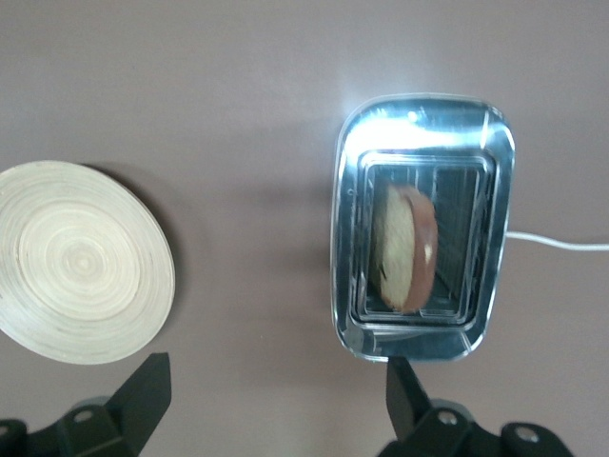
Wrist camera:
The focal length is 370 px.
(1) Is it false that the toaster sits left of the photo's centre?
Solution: yes
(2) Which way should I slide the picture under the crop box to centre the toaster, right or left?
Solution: left
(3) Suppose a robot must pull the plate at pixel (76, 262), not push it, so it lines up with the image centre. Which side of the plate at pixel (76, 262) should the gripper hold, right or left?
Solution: right
